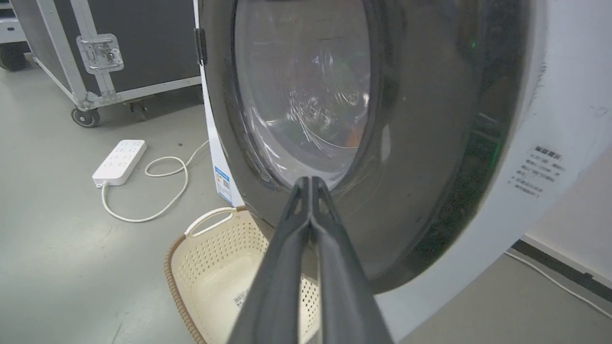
[request] How wide should I open the fingers to get around the metal hinge at x=101, y=54, in centimetres? Round it. Don't use digits.
[reply] Twelve centimetres
[request] Taking depth into account, what's the distance between the metal hinge at x=101, y=54 and the power strip at x=111, y=175, in centimetres? Round it. Don't use digits.
[reply] Forty-four centimetres
